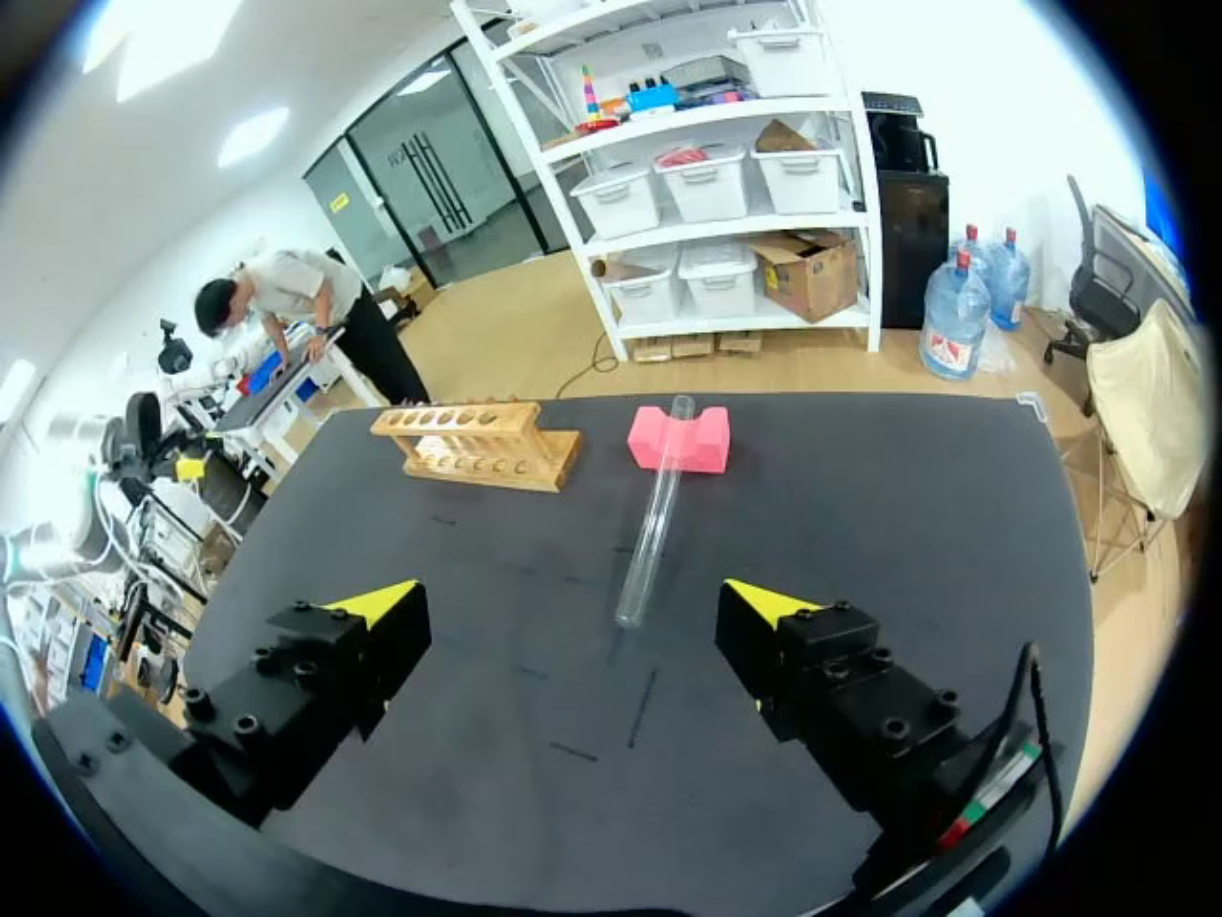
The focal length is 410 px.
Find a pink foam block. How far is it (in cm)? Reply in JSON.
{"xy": [707, 434], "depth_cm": 31.4}
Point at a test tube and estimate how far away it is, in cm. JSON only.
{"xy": [638, 583], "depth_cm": 28.6}
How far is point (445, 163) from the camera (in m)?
2.986
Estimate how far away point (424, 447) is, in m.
0.503
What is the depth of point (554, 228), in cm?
327.6
